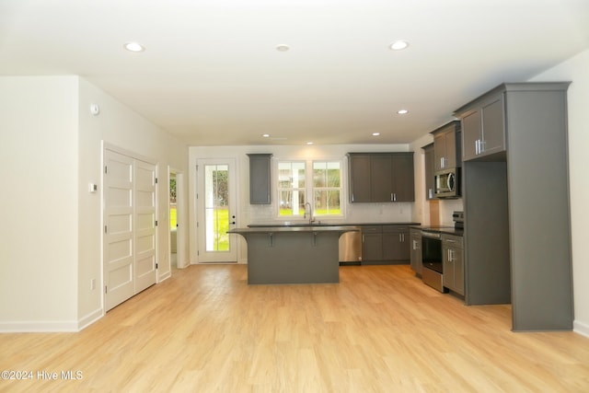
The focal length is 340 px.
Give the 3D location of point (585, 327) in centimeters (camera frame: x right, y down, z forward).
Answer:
(277, 124, 319)

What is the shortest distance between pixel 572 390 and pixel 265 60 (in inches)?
138

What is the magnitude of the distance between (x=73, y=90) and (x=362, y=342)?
3.89 m

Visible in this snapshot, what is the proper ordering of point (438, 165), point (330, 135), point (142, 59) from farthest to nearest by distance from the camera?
point (330, 135), point (438, 165), point (142, 59)

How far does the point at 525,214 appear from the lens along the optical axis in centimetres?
335

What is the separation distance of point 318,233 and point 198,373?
10.3 ft

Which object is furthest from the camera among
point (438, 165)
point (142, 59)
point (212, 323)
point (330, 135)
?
point (330, 135)

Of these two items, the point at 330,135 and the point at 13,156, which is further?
the point at 330,135

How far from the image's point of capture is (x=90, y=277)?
374 cm

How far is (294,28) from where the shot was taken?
104 inches

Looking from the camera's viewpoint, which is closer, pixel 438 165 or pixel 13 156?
pixel 13 156

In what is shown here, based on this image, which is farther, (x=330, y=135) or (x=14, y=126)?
(x=330, y=135)

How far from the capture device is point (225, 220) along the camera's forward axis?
7566mm

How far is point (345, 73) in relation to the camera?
3.54 metres

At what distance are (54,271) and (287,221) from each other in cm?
470

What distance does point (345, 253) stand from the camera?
7133mm

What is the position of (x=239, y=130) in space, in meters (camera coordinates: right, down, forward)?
(-0.99, -1.19, 6.06)

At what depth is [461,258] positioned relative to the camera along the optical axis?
430cm

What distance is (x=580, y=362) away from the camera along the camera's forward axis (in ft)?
8.79

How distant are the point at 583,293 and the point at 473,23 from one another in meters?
2.72

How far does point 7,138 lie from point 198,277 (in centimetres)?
357

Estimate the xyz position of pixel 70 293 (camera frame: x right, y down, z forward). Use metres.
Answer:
(-2.33, 1.00, 3.49)

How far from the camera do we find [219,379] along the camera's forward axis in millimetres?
2486
